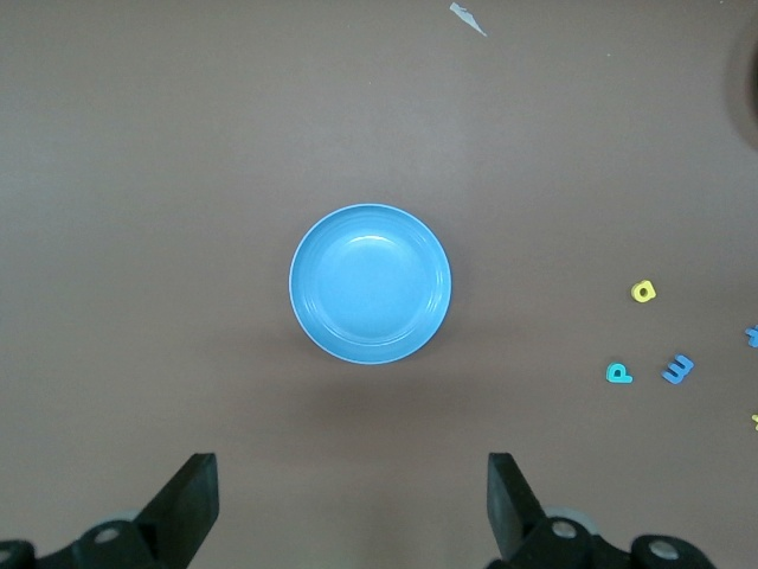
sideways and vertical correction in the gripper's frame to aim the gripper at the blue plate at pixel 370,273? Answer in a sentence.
To line the gripper up with the blue plate at pixel 370,273 in its own frame, it should move 0.006m left and 0.046m up.
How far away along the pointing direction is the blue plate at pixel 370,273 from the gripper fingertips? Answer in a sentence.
Moving straight along its axis, the tool tip reaches the level of the blue plate at pixel 370,273 after 0.417m.
